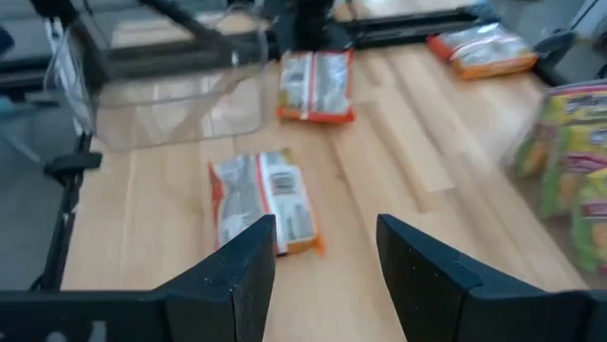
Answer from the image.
Input: The yellow-green Maruchan packet near <579, 155>: nearer than 200 millimetres to the end effector's fingertips? Return a boolean.
Output: False
